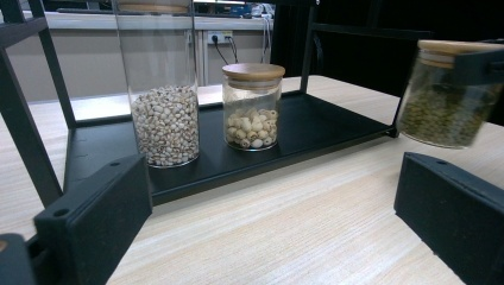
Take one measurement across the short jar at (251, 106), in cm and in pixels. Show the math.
Physical span ~ 6.2 cm
Edges: (224, 106), (277, 106)
Span in pixels = 277 - 224 = 53 px
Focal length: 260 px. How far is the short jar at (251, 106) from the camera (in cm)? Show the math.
Depth = focal length * physical span / span in pixels = 260 * 6.2 / 53 = 30.4 cm
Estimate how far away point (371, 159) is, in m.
0.318
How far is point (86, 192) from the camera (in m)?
0.067
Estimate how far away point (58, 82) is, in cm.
31.9
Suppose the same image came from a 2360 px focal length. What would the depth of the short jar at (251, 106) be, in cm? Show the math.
Depth = focal length * physical span / span in pixels = 2360 * 6.2 / 53 = 276.1 cm
